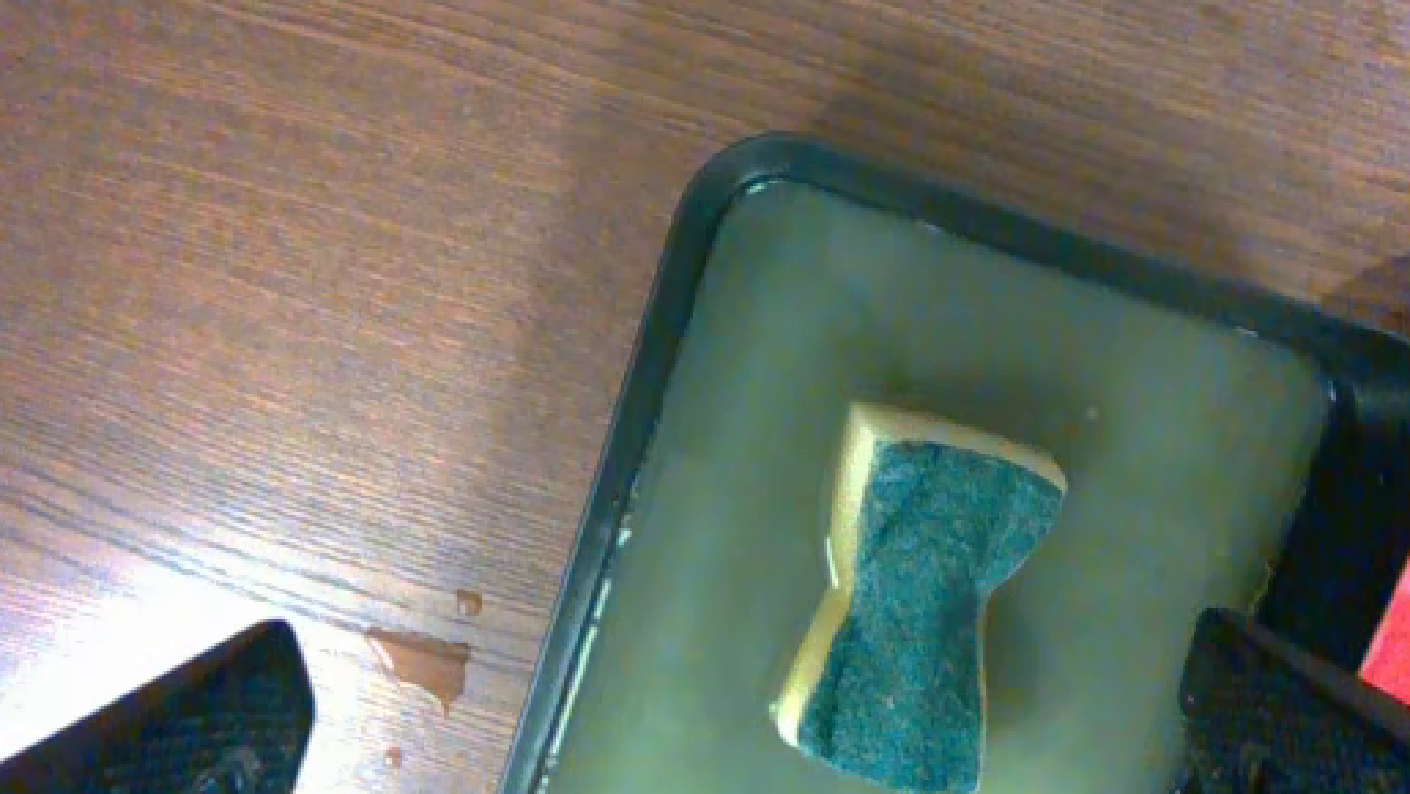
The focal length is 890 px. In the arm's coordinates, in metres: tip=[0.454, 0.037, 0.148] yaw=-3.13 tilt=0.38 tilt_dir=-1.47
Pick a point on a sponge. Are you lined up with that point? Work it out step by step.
Sponge: at (948, 494)
Spot straight below the gripper: (768, 430)
Error right in the picture ≈ 0.045 m
Error up in the picture ≈ -0.011 m
Picture right, in the arm's axes = (cos(yaw), sin(yaw)) = (cos(-3.13), sin(-3.13)) = (-1.000, -0.012)
Picture up, in the arm's axes = (-sin(yaw), cos(yaw)) = (0.012, -1.000)
Move = error right × picture right + error up × picture up = 0.045 × (-1.000, -0.012) + (-0.011) × (0.012, -1.000) = (-0.045, 0.010) m
New position = tip + move = (0.454, 0.037) + (-0.045, 0.010) = (0.409, 0.047) m
Length of the move = √((-0.045)² + 0.010²) = 0.046 m
Lined up (within 0.02 m)? 0.046 ≥ 0.02, so no
